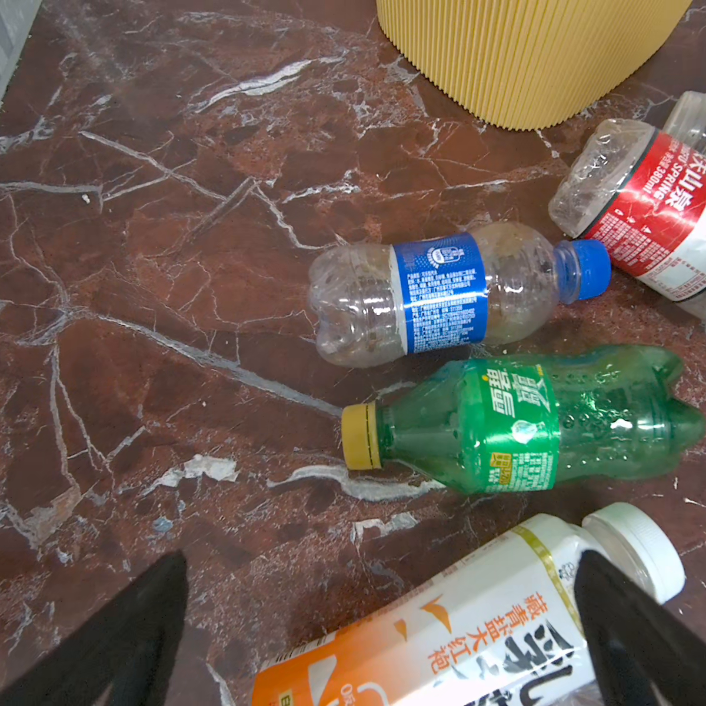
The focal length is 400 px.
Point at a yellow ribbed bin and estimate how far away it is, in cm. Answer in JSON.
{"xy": [524, 60], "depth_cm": 23.9}
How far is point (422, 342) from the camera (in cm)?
20.5
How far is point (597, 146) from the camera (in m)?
0.21
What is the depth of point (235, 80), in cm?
32.0
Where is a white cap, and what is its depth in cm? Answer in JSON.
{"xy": [622, 518], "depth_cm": 18.0}
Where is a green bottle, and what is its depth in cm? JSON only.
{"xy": [516, 422], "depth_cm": 16.8}
